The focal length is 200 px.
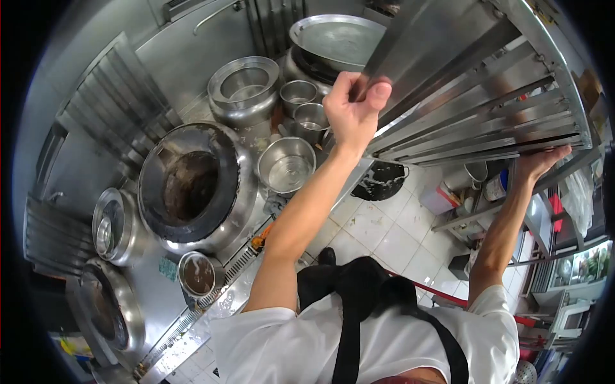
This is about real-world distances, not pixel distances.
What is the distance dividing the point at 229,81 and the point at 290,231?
905mm

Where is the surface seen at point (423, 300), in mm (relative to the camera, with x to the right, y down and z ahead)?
(901, 934, 1296)

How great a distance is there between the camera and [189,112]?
84.9cm

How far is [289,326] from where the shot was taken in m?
0.200

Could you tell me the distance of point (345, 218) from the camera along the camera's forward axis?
1.476 m

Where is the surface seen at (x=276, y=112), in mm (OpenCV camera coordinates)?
(-172, -329, 789)

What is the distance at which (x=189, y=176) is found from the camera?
2.744 feet

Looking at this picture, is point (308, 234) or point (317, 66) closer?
point (308, 234)

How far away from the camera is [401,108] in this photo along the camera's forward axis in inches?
8.73

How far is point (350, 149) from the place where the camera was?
0.877ft

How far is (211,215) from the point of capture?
1.869 feet

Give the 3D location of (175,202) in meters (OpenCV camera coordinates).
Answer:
(-0.657, 0.059, 0.756)

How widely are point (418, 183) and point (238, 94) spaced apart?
1566mm

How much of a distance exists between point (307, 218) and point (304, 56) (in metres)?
0.817

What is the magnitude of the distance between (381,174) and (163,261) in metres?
1.520

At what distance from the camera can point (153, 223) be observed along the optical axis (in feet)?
1.767

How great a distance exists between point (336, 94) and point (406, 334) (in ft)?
1.068

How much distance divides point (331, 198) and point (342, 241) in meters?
1.200

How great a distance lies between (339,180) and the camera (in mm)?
293
